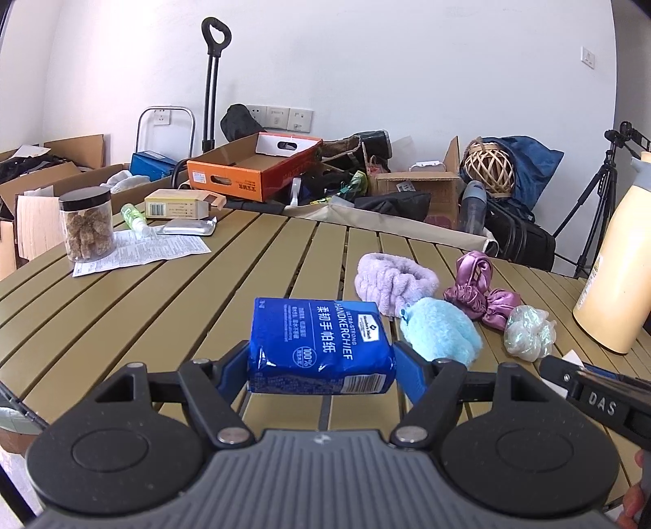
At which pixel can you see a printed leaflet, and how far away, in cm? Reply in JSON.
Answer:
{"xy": [150, 250], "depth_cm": 39.0}

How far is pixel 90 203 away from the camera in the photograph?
313 millimetres

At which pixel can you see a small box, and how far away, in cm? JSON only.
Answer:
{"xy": [178, 205], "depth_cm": 49.9}

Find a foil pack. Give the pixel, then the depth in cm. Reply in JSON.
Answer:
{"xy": [187, 226], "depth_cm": 46.7}

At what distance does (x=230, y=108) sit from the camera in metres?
0.96

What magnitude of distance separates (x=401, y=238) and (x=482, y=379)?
1.706 ft

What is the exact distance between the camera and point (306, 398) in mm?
216

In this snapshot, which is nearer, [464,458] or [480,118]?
[464,458]

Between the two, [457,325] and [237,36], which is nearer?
[457,325]

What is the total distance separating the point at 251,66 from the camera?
93.4 centimetres

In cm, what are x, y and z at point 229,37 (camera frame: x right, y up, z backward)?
(-31.3, 77.8, -75.3)

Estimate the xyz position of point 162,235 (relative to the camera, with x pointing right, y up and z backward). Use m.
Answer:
(-0.261, 0.058, -0.444)

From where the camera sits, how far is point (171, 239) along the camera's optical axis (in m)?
0.44

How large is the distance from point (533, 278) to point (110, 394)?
25.97 inches

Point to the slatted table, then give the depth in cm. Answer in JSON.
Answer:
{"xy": [162, 309], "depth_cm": 28.8}

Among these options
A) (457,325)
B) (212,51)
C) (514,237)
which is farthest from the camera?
(212,51)

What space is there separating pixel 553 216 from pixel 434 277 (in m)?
1.15

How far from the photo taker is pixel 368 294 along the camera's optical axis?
33.3 cm

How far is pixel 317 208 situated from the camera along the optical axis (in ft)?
2.07

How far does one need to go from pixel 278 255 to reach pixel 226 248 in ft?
0.26

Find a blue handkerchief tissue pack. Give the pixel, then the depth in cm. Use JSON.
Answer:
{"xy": [320, 346], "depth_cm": 13.3}

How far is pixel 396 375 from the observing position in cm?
13.0
